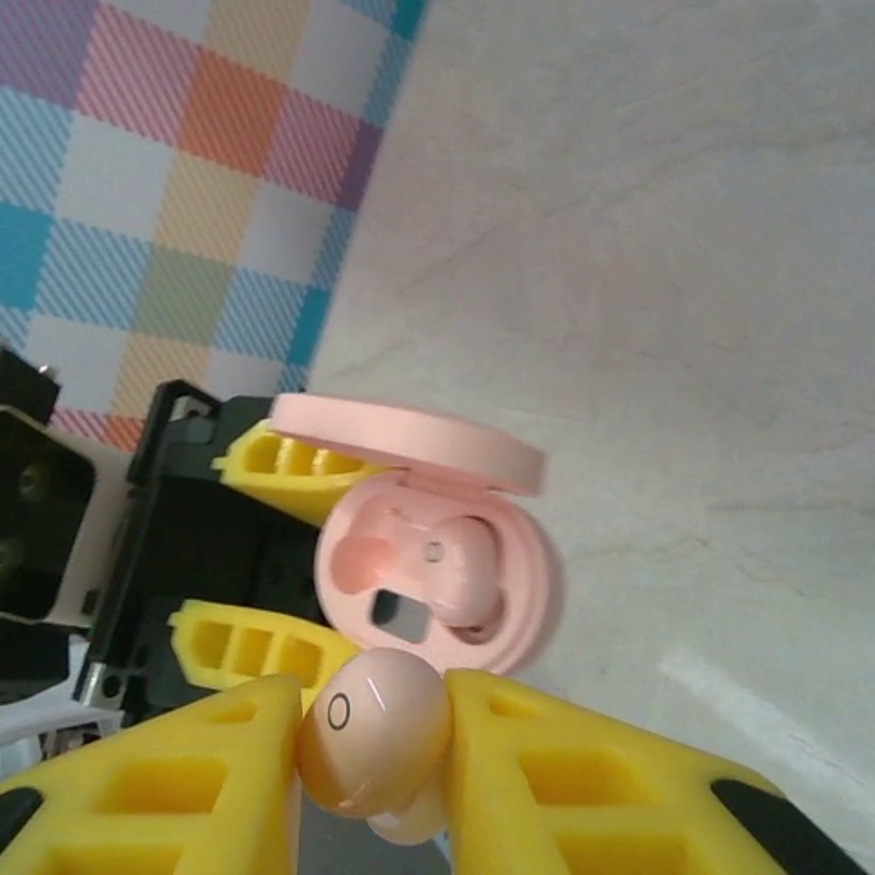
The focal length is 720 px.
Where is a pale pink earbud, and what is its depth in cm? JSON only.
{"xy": [378, 728], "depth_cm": 7.8}
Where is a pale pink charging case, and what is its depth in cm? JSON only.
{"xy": [451, 463], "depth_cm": 11.7}
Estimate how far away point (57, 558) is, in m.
0.172
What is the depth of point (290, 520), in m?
0.232
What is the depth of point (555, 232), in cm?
48.3
